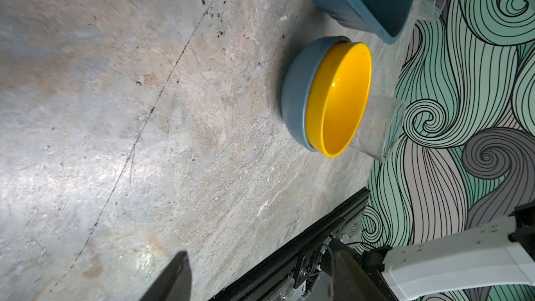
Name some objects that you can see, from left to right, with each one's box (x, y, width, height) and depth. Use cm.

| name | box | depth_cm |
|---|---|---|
| blue-gray bowl | [281, 36, 69, 116] | 24.8 |
| yellow bowl | [305, 43, 67, 115] | 31.2 |

